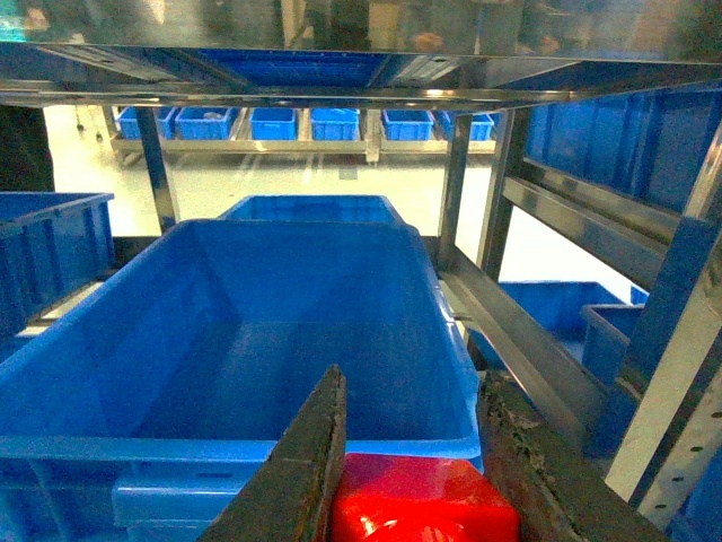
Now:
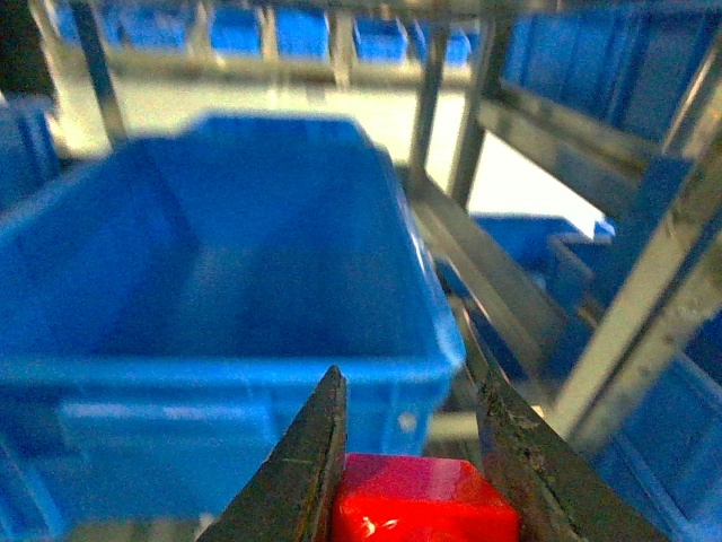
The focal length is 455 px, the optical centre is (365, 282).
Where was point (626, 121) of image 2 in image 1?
[648, 195]
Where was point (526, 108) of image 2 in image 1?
[550, 184]
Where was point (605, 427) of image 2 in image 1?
[661, 507]
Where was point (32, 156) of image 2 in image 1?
[92, 242]
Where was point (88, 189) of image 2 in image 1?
[143, 274]
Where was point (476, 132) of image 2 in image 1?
[503, 206]
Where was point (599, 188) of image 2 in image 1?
[628, 258]
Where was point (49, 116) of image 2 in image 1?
[109, 205]
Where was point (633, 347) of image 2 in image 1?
[680, 422]
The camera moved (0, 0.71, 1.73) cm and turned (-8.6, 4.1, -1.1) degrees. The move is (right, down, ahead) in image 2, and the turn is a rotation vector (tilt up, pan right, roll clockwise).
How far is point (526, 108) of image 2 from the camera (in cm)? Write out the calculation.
Match in image 1: (550, 184)
Lens distortion: small
With the camera's turn undone = (550, 184) rotated by (8.6, -4.1, 1.1) degrees = (523, 117)
Shift in y = 117 - 108 = 9 px, too small to triangulate
Depth by eye ≈ 82.8 cm
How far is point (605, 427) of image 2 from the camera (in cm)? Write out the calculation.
Match in image 1: (661, 507)
Lens distortion: small
With the camera's turn undone = (661, 507) rotated by (8.6, -4.1, 1.1) degrees = (598, 425)
Shift in x = 598 - 605 = -7 px, too small to triangulate
Depth by eye ≈ 53.0 cm
